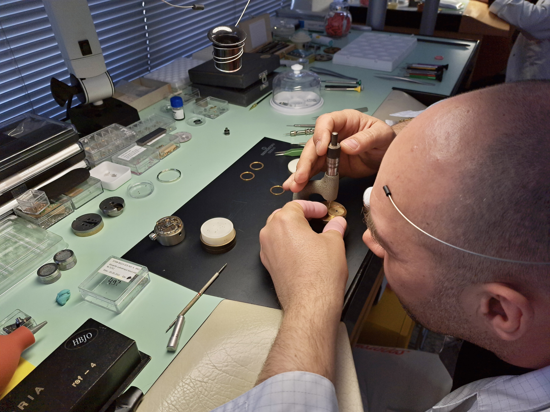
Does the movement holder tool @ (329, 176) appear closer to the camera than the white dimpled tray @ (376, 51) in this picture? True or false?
True
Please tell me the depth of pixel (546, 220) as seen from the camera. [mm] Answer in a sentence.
The range from the camera to pixel (546, 220) is 329 millimetres.
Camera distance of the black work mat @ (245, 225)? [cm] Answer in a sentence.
The camera sees the black work mat @ (245, 225) at a depth of 54.8 centimetres.
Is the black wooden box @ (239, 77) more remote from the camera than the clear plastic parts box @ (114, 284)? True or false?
True
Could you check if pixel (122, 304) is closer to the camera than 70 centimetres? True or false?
True
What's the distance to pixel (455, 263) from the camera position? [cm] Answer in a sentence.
In camera coordinates, pixel (455, 263) has a depth of 37.0 centimetres.
